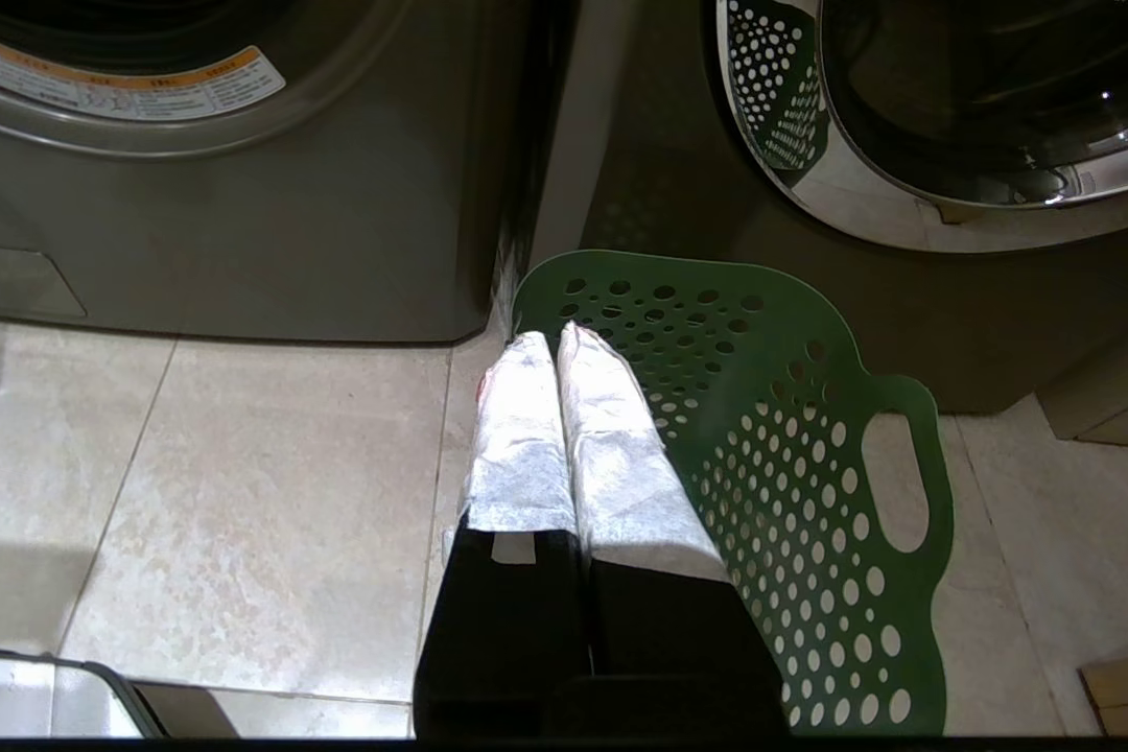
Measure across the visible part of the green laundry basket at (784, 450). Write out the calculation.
Physical span ~ 35.2 cm
Endpoints: (649, 256), (944, 682)
Span in the image = sqrt((944 - 649)**2 + (682 - 256)**2) = 518 px
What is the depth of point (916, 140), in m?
0.53
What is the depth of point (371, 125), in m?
0.56
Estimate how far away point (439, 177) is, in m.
0.61
